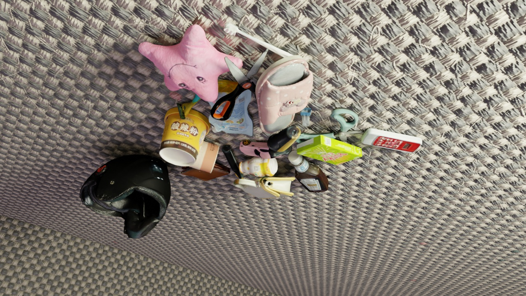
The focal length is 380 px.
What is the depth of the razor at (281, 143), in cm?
90.6
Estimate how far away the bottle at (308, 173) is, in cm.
109.6
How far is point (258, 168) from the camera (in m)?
1.057
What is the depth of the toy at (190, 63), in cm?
74.2
